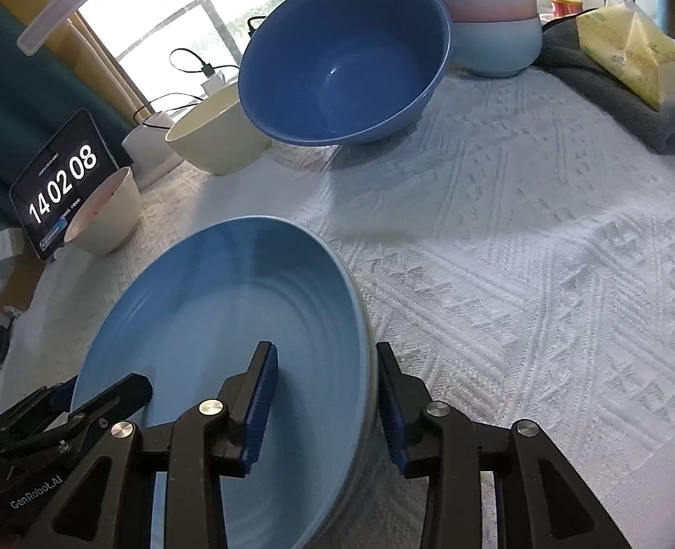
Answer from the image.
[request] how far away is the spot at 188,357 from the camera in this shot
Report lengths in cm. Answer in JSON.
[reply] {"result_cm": 15.4}
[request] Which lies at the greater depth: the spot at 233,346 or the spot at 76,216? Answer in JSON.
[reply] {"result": "spot at 76,216"}
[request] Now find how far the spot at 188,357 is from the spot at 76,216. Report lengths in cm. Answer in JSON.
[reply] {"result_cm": 31.4}
